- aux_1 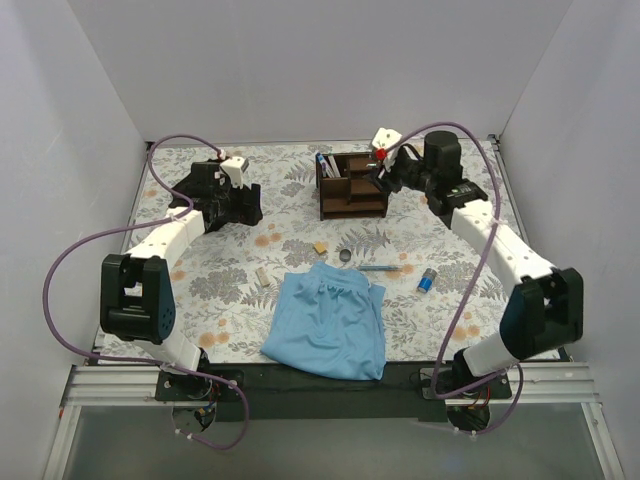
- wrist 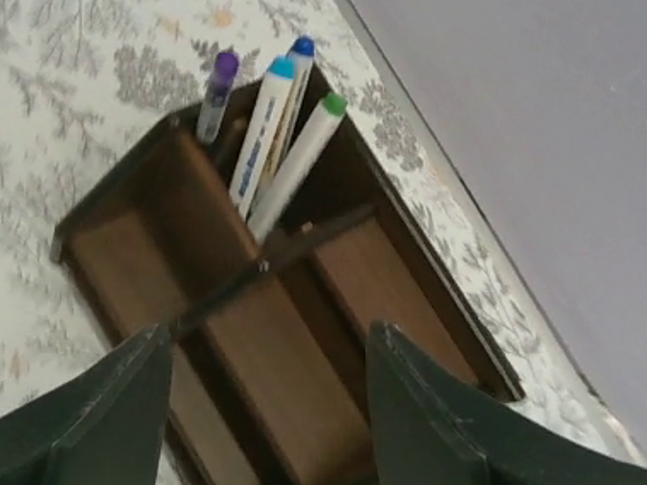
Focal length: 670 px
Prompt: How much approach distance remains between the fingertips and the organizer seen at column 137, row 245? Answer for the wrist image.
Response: about 15.5 centimeters

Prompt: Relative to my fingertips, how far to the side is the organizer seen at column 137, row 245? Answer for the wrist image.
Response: left: 7.3 centimeters

